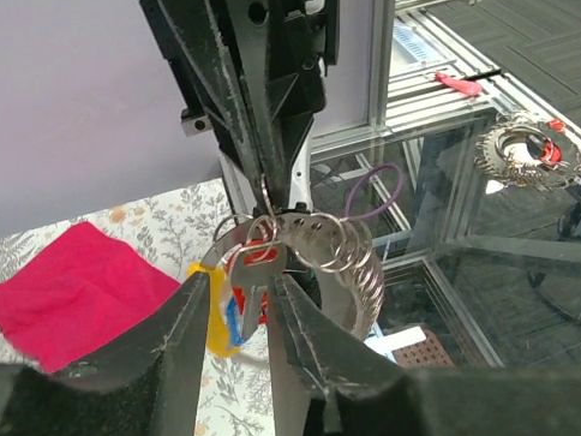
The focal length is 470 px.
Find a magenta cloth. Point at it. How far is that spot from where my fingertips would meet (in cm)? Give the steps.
Where the fingertips would meet: pixel (234, 283), depth ≈ 14.9 cm
Magenta cloth: pixel (88, 287), depth ≈ 66.5 cm
Ahead = object depth − fingertip depth = 66.5 − 14.9 = 51.6 cm
Right of the fingertips ≈ -22.2 cm
Down from the fingertips ≈ 7.1 cm
Straight-line distance = √(ahead² + right² + down²) = √(51.6² + (-22.2)² + 7.1²) = 56.6 cm
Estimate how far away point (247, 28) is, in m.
0.19
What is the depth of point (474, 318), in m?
0.58
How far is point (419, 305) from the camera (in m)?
0.60
